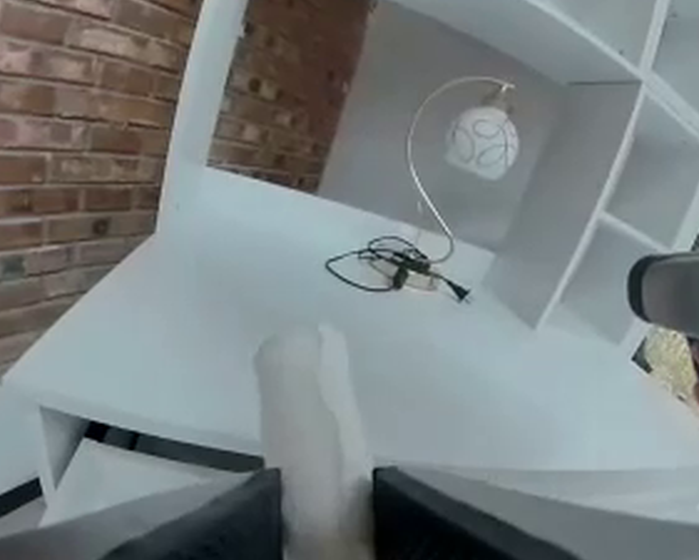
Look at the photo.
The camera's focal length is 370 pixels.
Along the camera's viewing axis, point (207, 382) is 11 in out.
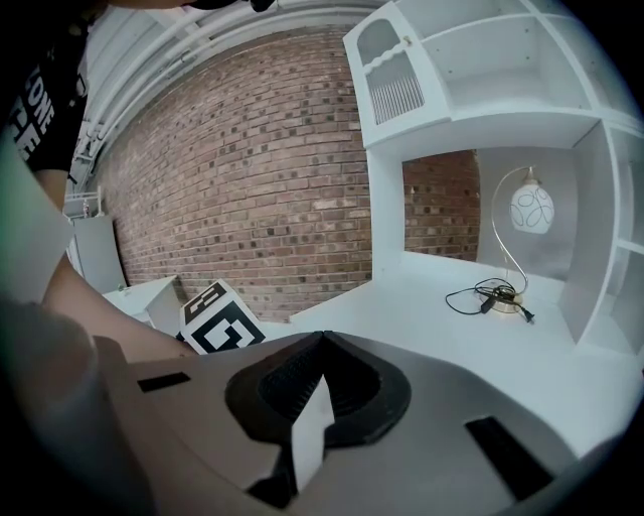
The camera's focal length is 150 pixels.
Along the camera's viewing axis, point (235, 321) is 5 in out.
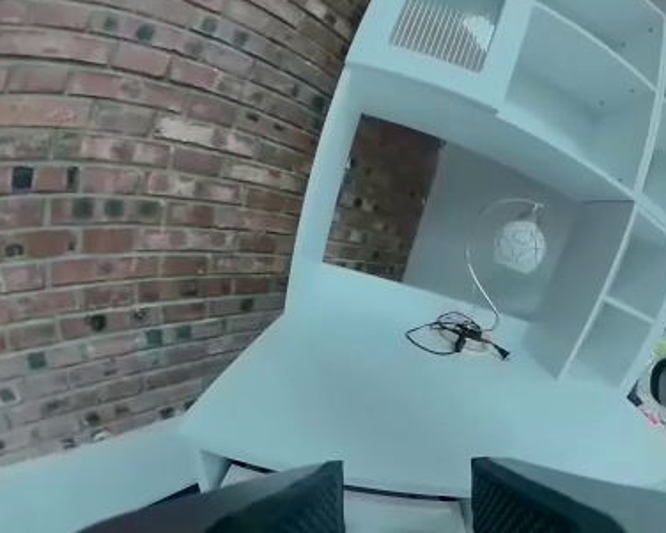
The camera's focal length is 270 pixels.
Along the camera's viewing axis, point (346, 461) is 9 in out.
